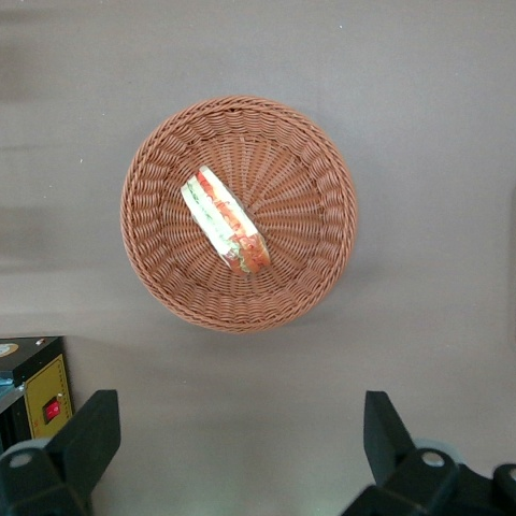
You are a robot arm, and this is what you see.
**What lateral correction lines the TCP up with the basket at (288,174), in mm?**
right: 31 millimeters

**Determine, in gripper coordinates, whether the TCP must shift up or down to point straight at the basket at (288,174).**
up

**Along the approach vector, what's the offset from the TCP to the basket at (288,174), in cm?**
40.6 centimeters

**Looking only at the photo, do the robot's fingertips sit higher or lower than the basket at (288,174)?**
lower

